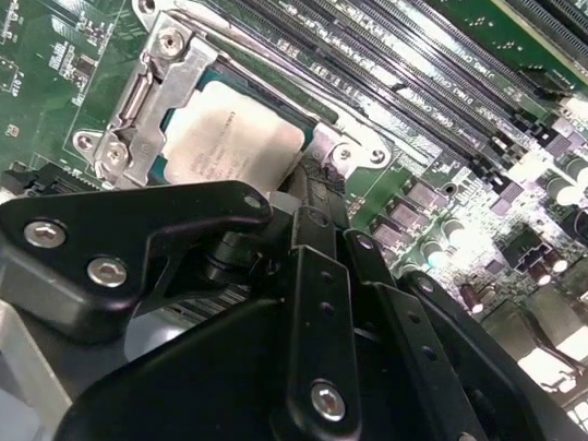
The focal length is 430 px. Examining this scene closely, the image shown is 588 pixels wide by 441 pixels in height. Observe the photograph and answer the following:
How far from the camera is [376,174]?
165 millimetres

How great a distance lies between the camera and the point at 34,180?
0.153 metres

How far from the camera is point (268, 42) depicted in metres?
0.140

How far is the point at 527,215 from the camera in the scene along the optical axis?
0.568ft

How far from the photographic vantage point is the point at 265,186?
6.32 inches

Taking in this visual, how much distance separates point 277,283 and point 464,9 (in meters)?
0.092

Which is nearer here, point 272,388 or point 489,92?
point 272,388

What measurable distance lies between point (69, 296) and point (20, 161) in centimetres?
12.9

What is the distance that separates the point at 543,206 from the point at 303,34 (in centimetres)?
11.4

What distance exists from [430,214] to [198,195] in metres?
0.105

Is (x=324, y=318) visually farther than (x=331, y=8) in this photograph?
No

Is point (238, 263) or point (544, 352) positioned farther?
point (544, 352)

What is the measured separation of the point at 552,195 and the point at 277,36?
0.384ft

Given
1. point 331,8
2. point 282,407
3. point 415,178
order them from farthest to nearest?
1. point 415,178
2. point 331,8
3. point 282,407

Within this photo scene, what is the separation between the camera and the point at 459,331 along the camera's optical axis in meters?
0.105

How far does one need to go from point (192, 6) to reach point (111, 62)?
35mm

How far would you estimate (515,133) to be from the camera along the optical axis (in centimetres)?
14.7

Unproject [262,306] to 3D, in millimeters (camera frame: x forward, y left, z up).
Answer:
(85, 6, -17)

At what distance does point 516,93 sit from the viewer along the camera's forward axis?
0.144 metres

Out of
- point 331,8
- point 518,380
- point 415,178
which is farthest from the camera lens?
point 415,178

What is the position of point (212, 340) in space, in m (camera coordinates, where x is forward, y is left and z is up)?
(0.072, 0.014, -0.020)

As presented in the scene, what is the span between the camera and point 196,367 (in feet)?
0.216

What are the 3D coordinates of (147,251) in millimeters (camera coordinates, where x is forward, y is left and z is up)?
(78, 26, -6)
